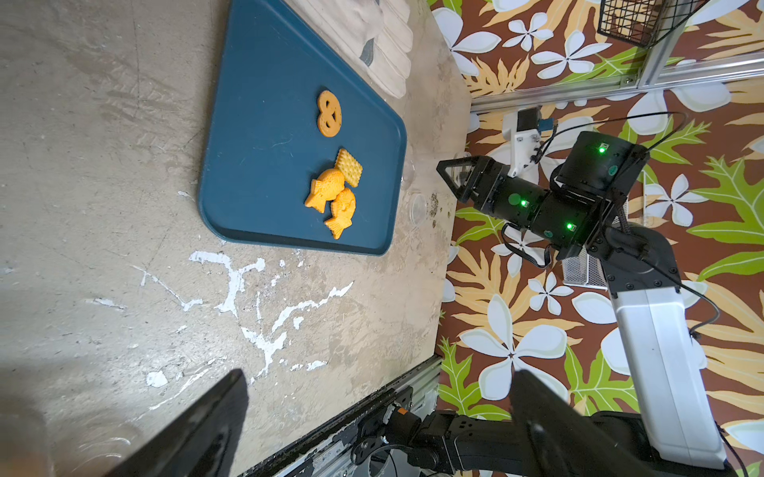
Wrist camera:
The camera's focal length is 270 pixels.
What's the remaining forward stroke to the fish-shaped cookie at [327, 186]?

Around 25.3 cm to go.

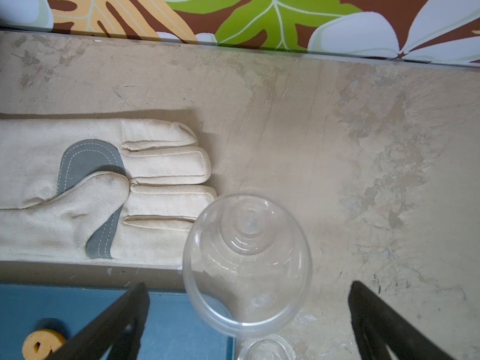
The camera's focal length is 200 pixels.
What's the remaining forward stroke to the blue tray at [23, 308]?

Around 5.9 cm to go.

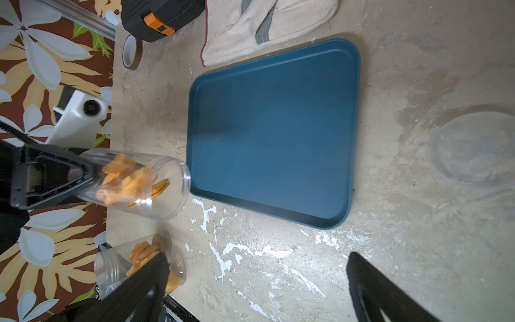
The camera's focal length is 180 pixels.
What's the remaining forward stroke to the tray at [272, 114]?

Around 21.3 cm to go.

